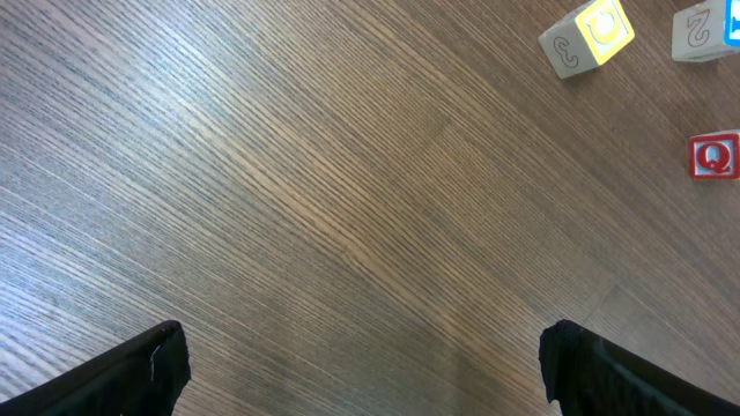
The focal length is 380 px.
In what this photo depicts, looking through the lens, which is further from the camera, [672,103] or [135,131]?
[672,103]

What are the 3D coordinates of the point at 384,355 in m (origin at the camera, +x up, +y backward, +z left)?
(-0.085, -0.219, -0.008)

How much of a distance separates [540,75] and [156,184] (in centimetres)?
22.6

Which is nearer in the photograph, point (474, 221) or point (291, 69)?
point (291, 69)

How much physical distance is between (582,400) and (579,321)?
0.642ft

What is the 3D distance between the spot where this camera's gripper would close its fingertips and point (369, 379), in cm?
13.9

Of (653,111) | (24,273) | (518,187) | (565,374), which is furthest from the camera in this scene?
(653,111)

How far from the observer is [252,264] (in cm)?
19.7

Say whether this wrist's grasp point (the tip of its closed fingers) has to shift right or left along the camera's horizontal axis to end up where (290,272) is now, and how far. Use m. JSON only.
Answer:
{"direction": "left", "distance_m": 0.042}

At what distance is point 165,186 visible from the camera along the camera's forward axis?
0.604ft

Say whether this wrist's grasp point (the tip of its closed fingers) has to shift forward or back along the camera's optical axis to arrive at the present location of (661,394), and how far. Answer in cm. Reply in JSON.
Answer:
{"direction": "back", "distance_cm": 3.5}

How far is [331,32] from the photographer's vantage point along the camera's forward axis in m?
0.198

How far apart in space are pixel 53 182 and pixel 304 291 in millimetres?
129

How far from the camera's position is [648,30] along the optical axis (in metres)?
0.246

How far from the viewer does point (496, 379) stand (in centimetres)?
23.9

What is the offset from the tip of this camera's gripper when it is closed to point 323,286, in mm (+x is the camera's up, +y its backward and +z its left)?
(-9, -112, 25)

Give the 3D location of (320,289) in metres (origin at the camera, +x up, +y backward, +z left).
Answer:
(-0.044, -0.207, 0.028)

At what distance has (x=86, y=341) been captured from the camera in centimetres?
18.0

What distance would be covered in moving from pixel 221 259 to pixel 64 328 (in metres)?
0.078

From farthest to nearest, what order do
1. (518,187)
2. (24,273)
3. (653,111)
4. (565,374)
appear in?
(653,111), (518,187), (24,273), (565,374)

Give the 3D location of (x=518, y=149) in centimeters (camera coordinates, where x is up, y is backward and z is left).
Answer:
(3.7, -23.0, -9.0)

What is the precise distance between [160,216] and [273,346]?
0.089 metres

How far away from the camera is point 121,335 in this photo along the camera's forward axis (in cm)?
18.4

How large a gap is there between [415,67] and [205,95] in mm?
113

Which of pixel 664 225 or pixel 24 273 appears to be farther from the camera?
pixel 664 225

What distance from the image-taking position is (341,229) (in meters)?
0.207

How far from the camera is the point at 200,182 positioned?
0.188 metres
